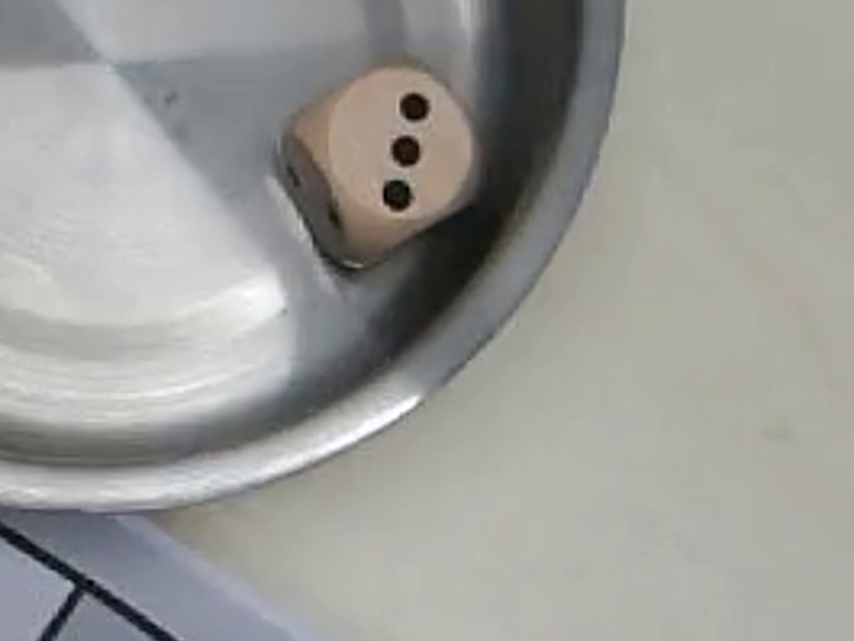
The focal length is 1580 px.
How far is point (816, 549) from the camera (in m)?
0.31
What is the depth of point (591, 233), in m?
0.31
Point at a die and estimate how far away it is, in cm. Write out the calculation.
Position in the image: (378, 159)
Endpoints: (299, 213), (461, 108)
Apparent span = √((461 − 299)² + (213 − 108)²) = 193 px
Physical span ≈ 3.6 cm
Distance = focal length × physical span ÷ apparent span = 1580 × 3.6 ÷ 193 = 29.5 cm
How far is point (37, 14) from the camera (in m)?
0.31
